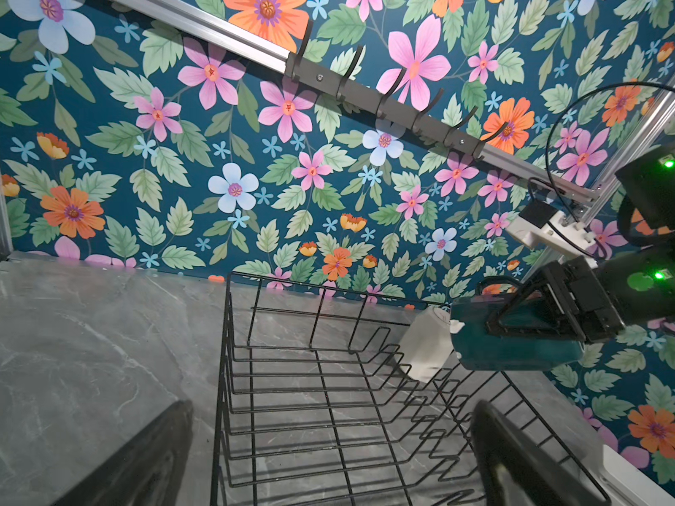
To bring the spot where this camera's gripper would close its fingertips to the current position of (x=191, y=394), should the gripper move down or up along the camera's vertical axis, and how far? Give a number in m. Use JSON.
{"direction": "down", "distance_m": 0.125}

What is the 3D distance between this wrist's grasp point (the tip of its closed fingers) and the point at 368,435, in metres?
0.383

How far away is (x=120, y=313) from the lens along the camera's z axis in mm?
431

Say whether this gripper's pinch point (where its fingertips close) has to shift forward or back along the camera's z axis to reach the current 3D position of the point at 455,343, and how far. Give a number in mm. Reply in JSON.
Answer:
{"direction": "forward", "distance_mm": 231}

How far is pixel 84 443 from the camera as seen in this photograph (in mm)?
290

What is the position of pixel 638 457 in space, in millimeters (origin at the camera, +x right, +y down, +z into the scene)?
(634, 402, 604)

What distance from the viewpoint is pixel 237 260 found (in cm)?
59.4

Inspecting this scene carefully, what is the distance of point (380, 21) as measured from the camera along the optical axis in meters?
0.452

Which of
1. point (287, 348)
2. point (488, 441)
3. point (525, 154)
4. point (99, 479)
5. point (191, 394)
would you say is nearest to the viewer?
point (99, 479)

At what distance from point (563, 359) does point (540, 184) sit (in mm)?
543

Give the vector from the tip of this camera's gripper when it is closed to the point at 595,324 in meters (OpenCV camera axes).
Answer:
(0.228, 0.007, 0.158)

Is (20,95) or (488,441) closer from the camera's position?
(488,441)

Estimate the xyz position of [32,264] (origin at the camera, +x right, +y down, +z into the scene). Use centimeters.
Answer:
(-49.1, 1.7, 44.4)

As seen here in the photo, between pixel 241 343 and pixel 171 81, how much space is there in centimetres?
39.7

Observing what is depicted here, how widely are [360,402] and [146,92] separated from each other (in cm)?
55.8

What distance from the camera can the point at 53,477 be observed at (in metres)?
0.261

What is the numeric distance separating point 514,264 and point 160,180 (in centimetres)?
88.7

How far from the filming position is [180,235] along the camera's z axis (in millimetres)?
537

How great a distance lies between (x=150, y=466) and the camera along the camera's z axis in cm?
7.1

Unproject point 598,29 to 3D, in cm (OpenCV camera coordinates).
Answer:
(48.0, -38.5, 53.7)

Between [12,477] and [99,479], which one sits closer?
[99,479]

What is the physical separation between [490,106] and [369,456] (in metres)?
0.618

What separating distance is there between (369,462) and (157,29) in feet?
2.073

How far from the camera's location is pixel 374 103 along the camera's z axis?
475 mm

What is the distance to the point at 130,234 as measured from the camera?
20.21 inches

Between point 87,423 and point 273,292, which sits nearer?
point 87,423

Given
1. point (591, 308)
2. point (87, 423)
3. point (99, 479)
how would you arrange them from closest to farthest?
point (99, 479) < point (591, 308) < point (87, 423)
